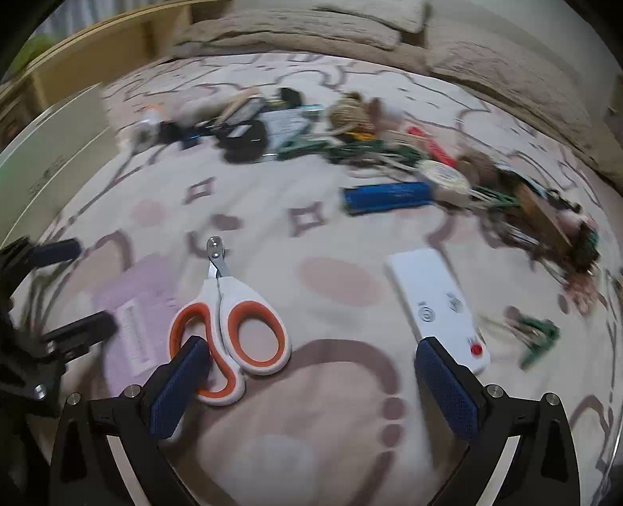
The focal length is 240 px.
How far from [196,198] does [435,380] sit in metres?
0.197

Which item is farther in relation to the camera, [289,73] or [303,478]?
[289,73]

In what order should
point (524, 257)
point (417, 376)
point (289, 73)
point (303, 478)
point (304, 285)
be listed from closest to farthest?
point (303, 478) < point (417, 376) < point (304, 285) < point (524, 257) < point (289, 73)

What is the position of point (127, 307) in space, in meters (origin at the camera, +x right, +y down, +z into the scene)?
(-0.115, 0.031, 0.119)

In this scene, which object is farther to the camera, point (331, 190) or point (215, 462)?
point (331, 190)

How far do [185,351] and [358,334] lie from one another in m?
0.082

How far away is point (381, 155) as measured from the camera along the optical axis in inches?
7.83

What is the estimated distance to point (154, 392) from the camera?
6.0 cm

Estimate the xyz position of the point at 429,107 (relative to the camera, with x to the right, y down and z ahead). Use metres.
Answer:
(0.201, -0.256, 0.334)

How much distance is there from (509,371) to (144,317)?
0.722 ft

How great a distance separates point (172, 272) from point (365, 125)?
0.216 metres

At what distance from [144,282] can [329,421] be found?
0.134 meters

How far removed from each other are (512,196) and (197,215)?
275mm

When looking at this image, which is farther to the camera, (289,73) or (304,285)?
(289,73)

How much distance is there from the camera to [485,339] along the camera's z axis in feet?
0.368

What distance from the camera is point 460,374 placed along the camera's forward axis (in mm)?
70

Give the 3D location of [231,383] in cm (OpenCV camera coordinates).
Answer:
(-3.7, 5.9, 9.6)

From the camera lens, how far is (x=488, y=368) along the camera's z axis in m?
0.101

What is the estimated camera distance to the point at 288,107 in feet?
0.841

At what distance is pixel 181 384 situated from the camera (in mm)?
74

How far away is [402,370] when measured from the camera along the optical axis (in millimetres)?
104

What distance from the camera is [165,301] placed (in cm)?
12.4

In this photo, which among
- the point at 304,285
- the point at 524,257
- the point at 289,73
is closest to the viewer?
the point at 304,285
